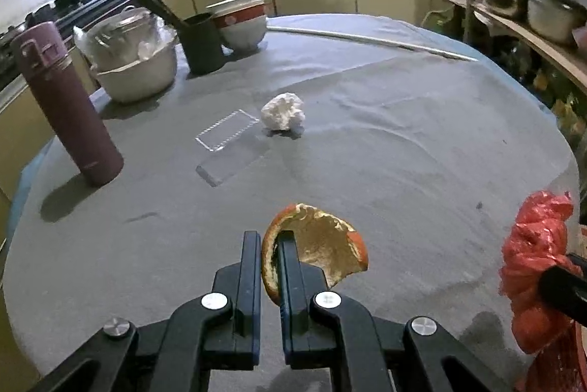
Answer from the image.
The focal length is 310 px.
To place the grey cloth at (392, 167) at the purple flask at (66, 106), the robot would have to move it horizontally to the left in the image.
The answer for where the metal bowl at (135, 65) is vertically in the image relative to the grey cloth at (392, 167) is up.
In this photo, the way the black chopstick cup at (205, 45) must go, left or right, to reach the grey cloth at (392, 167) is right.
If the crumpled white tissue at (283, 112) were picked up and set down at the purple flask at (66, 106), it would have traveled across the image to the left.
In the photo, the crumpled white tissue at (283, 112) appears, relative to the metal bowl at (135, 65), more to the right.
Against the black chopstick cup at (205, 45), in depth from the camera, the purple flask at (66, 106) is closer.
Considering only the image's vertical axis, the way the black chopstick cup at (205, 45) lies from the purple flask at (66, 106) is up.
